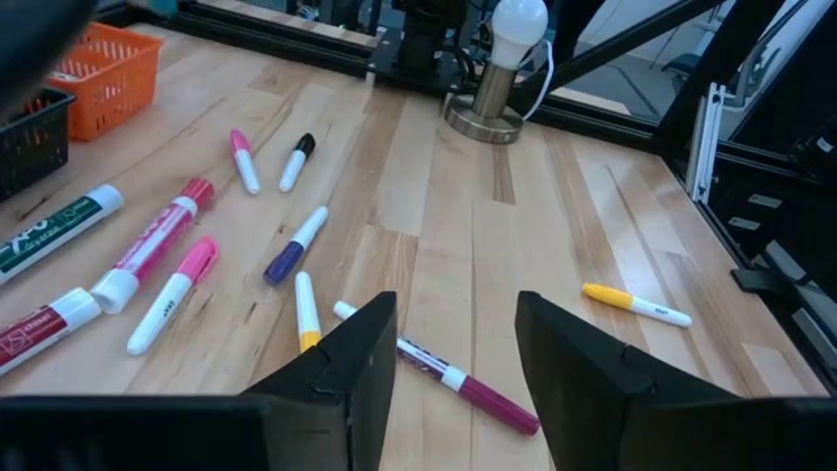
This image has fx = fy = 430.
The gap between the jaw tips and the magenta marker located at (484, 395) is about 14 cm.
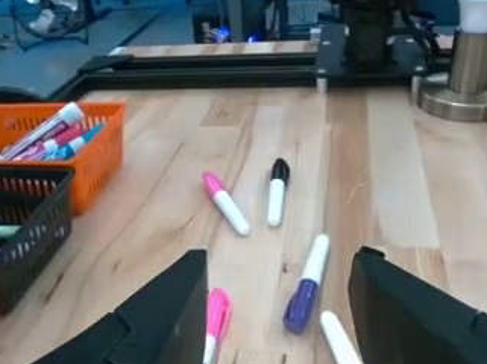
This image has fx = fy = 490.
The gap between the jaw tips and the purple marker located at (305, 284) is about 19 cm.
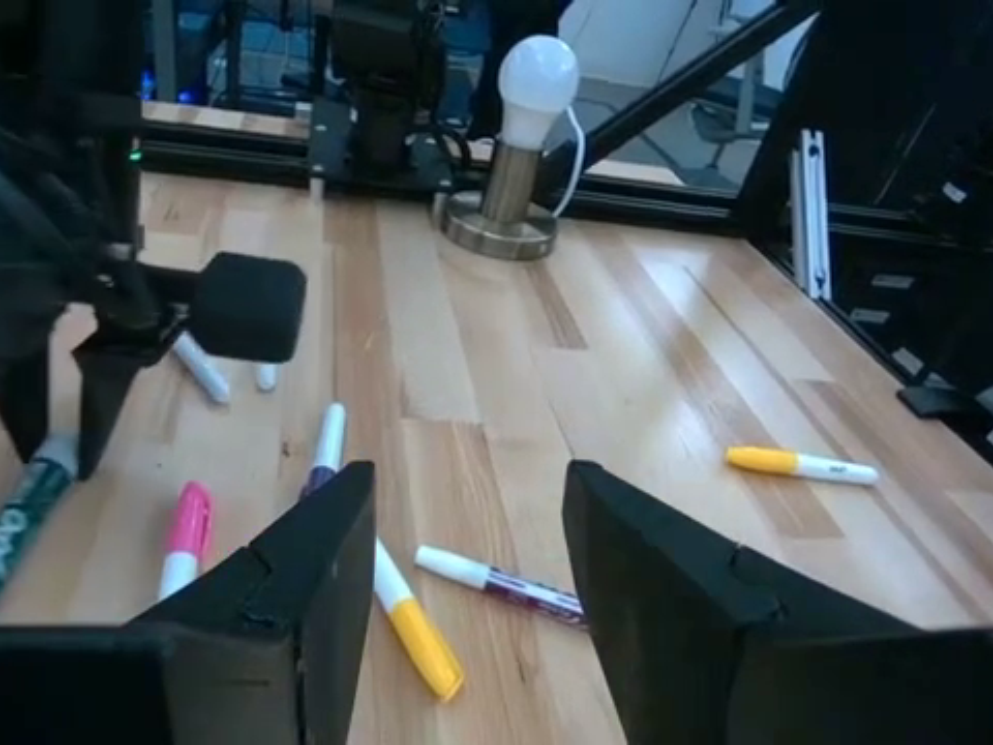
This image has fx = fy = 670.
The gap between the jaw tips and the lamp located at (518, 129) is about 45 cm.
